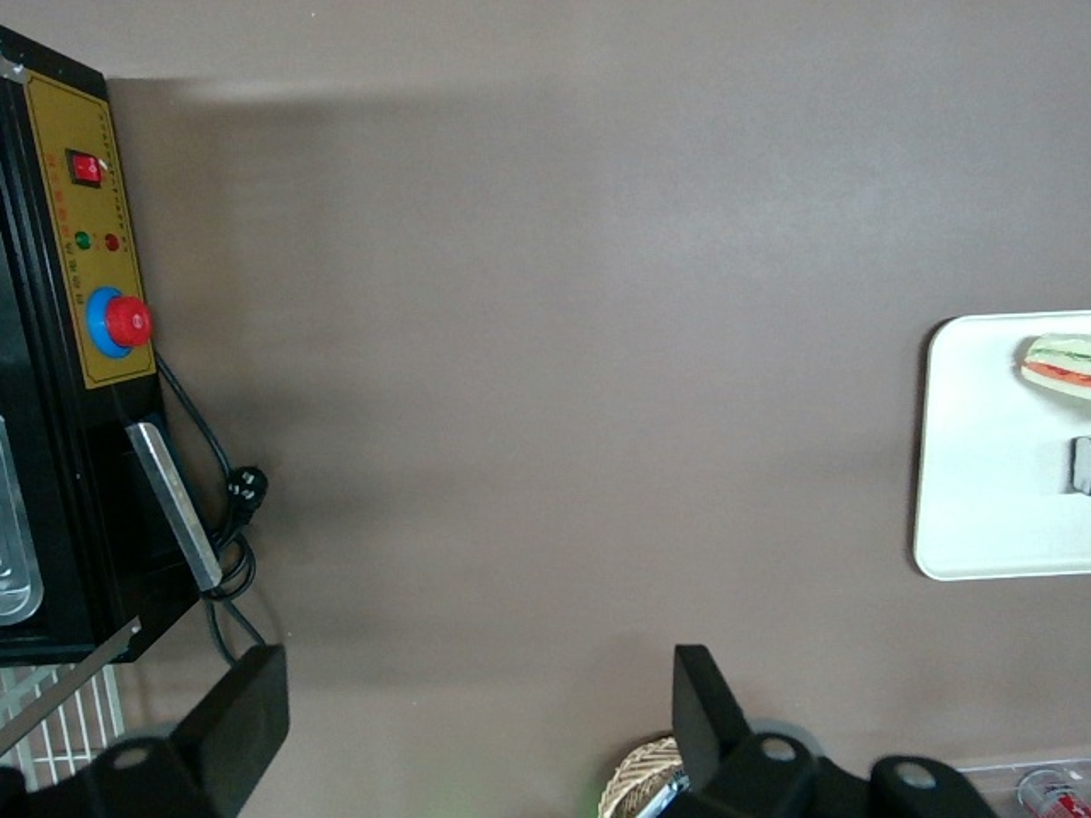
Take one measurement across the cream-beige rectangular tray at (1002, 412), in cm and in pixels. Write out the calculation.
Actual span ≈ 26.0 cm
Endpoints: (1002, 316), (1002, 576)
Apparent span = 576 - 316 = 260 px
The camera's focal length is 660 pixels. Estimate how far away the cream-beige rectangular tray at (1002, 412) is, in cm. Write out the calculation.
Depth = focal length × actual span / apparent span = 660 × 26.0 / 260 = 66.0 cm
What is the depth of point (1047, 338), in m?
0.60
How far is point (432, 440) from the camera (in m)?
0.62
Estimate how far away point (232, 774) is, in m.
0.11
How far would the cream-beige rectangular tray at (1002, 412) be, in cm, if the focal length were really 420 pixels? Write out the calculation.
Depth = focal length × actual span / apparent span = 420 × 26.0 / 260 = 42.0 cm
